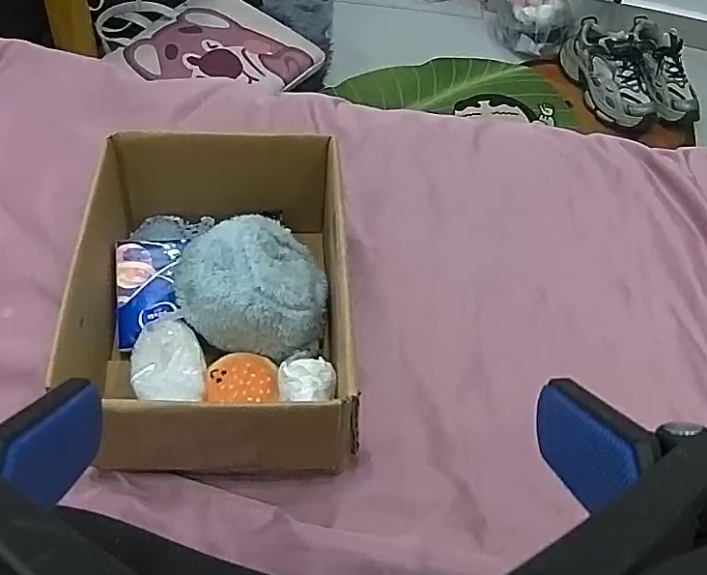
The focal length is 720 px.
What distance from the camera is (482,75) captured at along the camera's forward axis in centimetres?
132.4

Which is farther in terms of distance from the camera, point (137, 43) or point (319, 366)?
point (137, 43)

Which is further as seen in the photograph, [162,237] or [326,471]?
[162,237]

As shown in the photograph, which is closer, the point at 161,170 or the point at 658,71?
the point at 161,170

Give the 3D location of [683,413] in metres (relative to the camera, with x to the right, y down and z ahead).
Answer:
(0.224, 0.089, 0.447)

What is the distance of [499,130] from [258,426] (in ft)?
1.164

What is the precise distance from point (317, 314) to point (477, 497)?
144 millimetres

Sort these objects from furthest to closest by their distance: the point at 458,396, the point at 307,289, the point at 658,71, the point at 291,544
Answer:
the point at 658,71 → the point at 458,396 → the point at 307,289 → the point at 291,544

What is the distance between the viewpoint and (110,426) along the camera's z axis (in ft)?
1.107

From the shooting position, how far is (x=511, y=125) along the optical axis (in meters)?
0.589

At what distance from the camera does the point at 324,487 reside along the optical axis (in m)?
0.405

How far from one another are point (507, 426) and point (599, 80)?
100.2cm

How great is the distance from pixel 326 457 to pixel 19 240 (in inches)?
11.45

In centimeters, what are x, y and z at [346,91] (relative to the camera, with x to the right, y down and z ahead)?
(-1.2, -35.6, 127.4)

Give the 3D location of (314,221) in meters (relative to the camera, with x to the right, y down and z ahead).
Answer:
(-0.028, -0.046, 0.508)

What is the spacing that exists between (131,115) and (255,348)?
27.1 centimetres

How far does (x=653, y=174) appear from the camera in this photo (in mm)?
565

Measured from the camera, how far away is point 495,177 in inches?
22.00

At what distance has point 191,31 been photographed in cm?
118.7

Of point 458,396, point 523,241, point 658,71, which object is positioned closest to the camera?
point 458,396

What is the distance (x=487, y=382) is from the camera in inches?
17.94

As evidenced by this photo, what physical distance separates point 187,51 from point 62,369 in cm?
93.4

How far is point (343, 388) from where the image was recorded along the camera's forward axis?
0.360 metres
